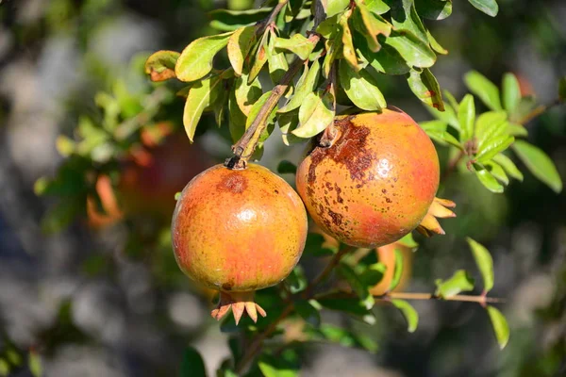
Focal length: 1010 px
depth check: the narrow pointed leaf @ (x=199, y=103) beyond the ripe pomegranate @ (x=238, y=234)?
Yes
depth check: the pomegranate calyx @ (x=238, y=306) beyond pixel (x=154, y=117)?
No
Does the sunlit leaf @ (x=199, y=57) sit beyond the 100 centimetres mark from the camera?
No
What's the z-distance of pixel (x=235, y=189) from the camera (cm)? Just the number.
56.6
